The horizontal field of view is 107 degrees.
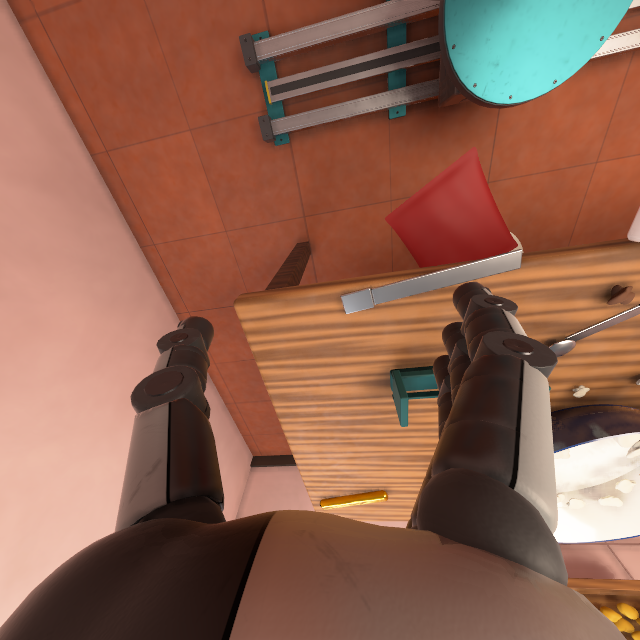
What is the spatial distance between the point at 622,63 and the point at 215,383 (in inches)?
90.15

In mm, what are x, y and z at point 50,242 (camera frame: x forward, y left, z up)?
(807, 934, 269)

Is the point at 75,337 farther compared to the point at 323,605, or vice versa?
the point at 75,337

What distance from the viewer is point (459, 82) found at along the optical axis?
0.63 metres

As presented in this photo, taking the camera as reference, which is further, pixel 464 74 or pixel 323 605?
pixel 464 74

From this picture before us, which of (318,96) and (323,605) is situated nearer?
(323,605)

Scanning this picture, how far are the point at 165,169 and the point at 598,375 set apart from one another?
5.108 feet

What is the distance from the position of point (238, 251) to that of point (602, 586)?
223.6 cm

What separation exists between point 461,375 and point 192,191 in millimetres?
1256

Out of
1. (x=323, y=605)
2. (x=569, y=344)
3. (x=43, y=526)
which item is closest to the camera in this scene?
(x=323, y=605)

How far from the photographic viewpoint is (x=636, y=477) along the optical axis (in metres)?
0.67

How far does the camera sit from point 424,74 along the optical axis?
2.609ft

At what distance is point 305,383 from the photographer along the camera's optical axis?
0.59 meters

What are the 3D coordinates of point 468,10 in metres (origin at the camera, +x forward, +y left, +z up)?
(0.560, -0.357, 0.745)

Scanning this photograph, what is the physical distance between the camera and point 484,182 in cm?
93.2

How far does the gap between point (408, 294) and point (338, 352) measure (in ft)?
0.65

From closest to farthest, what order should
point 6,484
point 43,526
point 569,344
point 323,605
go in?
1. point 323,605
2. point 569,344
3. point 6,484
4. point 43,526

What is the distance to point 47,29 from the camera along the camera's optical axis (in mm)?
797

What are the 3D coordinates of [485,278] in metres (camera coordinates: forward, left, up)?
(0.429, -0.305, 0.076)

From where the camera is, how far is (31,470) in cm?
69.6

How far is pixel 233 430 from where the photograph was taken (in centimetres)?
178.1

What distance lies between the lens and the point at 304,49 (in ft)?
2.51

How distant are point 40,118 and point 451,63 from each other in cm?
134.7
